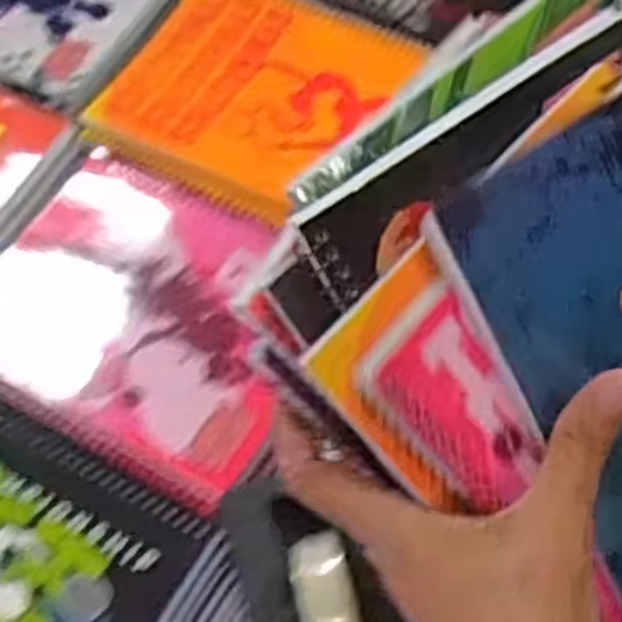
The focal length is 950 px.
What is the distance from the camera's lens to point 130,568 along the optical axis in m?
0.442

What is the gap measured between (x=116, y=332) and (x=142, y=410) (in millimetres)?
46

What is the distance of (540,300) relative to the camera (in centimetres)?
29.4

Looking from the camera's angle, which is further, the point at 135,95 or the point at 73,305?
the point at 135,95

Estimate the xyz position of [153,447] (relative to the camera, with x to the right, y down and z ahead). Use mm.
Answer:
(-77, 68, 475)

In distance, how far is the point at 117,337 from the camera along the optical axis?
1.652ft

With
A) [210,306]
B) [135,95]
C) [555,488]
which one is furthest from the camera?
[135,95]

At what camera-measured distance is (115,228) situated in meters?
0.530

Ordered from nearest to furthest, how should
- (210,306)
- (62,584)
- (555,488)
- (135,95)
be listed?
(555,488) → (62,584) → (210,306) → (135,95)

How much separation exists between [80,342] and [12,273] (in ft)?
0.188

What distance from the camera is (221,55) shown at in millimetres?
597

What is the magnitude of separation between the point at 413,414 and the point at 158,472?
219 millimetres

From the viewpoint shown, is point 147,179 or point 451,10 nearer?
point 147,179

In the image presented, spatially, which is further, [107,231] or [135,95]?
[135,95]

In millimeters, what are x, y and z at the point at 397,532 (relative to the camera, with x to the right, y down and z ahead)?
(27, 69, 291)

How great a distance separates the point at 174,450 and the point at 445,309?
0.753ft

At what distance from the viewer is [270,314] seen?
29.7 centimetres

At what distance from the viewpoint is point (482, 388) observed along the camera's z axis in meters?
0.289

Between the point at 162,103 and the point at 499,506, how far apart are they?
37.8 cm

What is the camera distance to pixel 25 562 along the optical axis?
1.471 feet

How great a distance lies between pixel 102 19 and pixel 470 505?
44.8 cm

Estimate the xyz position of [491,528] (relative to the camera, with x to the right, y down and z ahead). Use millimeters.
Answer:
(56, 67, 284)

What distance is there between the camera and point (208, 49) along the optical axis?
1.966 ft
